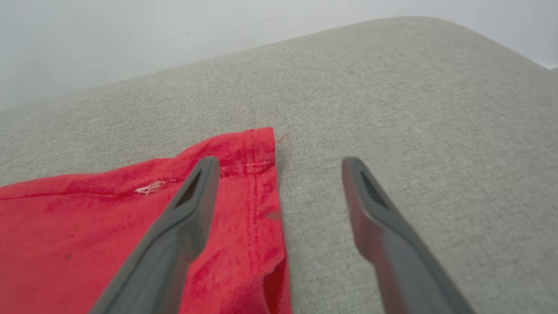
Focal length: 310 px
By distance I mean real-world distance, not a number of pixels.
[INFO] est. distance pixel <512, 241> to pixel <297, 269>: 10.0 centimetres
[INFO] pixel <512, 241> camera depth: 14.3 centimetres
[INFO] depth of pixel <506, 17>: 61.4 centimetres
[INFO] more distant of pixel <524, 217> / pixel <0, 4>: Pixel <0, 4>
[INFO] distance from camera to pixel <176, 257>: 7.4 centimetres
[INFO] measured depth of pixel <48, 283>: 15.5 centimetres
